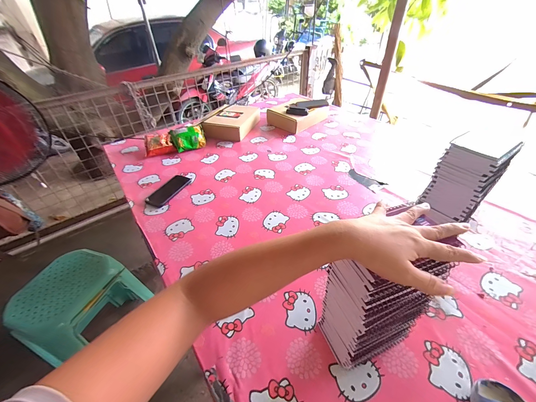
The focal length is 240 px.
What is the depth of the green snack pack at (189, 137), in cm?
108.0
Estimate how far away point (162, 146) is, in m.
1.030
